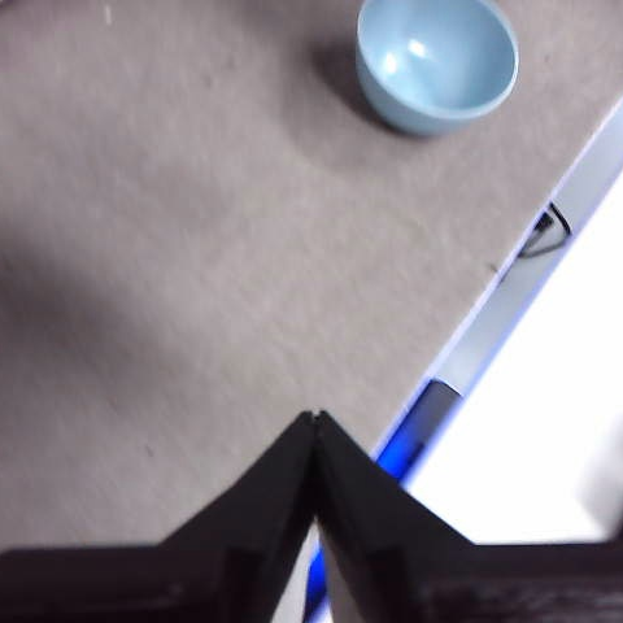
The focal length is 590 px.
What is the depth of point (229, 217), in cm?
41.1
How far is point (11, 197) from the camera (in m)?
0.385
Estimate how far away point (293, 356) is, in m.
0.389
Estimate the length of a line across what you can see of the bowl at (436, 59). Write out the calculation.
True size ~ 11.6 cm
Opposite edges: (356, 68), (517, 68)
Apparent size = 517 - 356 = 161 px
